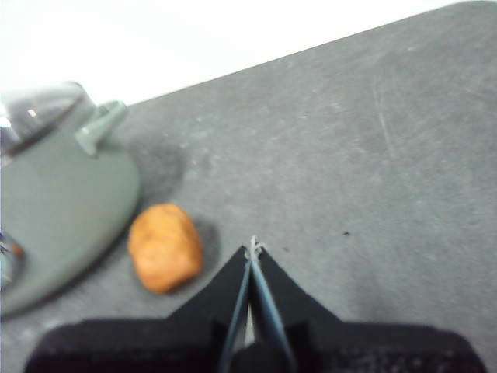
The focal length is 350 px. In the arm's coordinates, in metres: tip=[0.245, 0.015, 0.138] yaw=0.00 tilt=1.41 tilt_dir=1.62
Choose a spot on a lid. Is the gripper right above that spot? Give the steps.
Lid: at (29, 112)
Spot straight below the gripper: below the image
Error right in the image ≈ -0.270 m
Error up in the image ≈ 0.302 m
Image right, in the arm's axes = (cos(yaw), sin(yaw)) = (cos(0.00), sin(0.00)) = (1.000, 0.000)
Image up, in the arm's axes = (-sin(yaw), cos(yaw)) = (0.000, 1.000)
Move = error right · image right + error up · image up = -0.270 · (1.000, 0.000) + 0.302 · (0.000, 1.000) = (-0.270, 0.302) m
New position = tip + move = (0.245, 0.015) + (-0.270, 0.302) = (-0.025, 0.317) m
Distance to move = √((-0.270)² + 0.302²) = 0.405 m
Lined up (within 0.02 m)? 0.405 ≥ 0.02, so no
